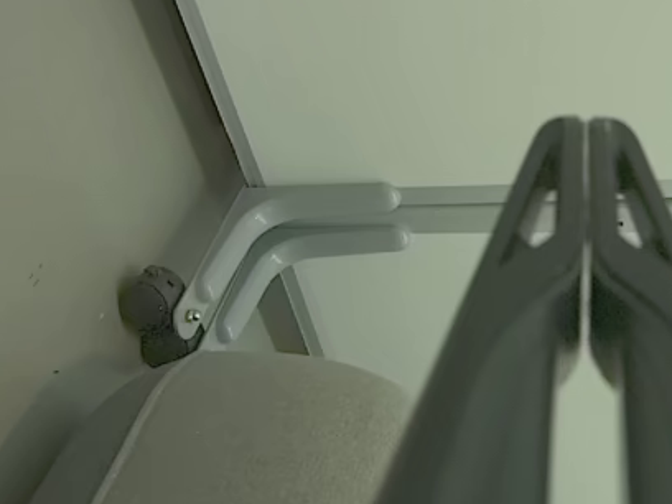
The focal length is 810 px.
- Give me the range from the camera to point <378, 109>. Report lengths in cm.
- about 89.6 cm
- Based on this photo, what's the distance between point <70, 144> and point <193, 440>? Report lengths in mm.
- about 319 mm
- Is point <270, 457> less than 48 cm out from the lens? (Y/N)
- N
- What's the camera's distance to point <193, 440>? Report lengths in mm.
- about 741 mm
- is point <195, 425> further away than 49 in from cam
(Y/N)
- N
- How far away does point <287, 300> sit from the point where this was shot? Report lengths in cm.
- about 112.3 cm
